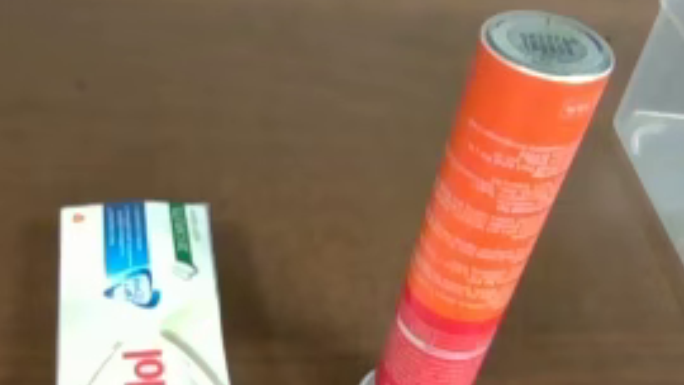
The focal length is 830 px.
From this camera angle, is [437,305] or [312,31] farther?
[312,31]

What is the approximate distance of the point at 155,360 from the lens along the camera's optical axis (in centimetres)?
22.8

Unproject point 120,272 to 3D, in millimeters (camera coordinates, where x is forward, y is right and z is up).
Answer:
(253, -70, -25)

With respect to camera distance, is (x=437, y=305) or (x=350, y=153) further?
(x=350, y=153)

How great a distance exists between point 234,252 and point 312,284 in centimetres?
3.2

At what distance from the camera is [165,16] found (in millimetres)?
434

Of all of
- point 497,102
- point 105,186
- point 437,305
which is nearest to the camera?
point 497,102

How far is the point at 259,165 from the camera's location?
0.351 meters

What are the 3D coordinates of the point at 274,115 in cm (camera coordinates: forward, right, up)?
(38.2, -3.2, 3.6)

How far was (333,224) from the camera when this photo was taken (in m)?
0.332

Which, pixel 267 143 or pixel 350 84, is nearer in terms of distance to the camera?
pixel 267 143

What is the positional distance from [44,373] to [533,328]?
17.2cm

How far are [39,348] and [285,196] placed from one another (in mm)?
120

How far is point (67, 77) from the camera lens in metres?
0.379

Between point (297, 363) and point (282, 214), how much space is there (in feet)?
0.244

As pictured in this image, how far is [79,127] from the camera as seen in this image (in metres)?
0.350

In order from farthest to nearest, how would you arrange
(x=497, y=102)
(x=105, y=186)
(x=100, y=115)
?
1. (x=100, y=115)
2. (x=105, y=186)
3. (x=497, y=102)

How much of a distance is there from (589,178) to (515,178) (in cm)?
20.9

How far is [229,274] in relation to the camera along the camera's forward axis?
0.300 meters

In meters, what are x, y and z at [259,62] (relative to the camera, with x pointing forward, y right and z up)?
(0.415, -0.043, 0.066)

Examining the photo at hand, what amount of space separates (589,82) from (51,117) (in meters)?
0.254

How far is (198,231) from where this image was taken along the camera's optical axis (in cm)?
27.4

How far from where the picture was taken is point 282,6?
46.3 centimetres
